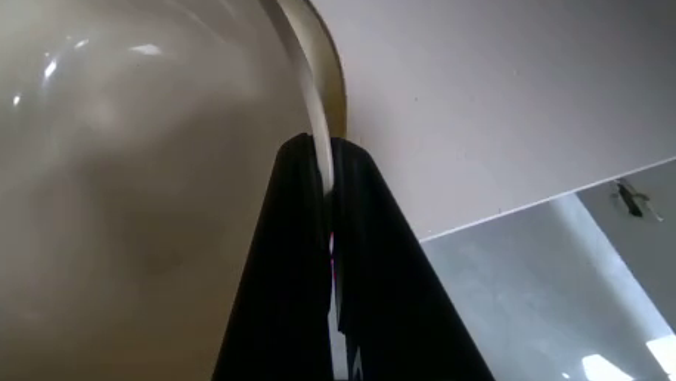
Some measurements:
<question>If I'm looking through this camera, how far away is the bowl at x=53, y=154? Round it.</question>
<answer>Approximately 18 cm</answer>
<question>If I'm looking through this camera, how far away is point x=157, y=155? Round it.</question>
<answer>Approximately 18 cm</answer>
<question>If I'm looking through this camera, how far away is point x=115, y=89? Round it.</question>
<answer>Approximately 18 cm</answer>
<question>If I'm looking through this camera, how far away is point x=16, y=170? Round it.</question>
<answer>Approximately 17 cm</answer>
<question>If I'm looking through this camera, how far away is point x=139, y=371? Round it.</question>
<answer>Approximately 16 cm</answer>
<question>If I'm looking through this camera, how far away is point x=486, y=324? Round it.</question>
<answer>Approximately 59 cm</answer>
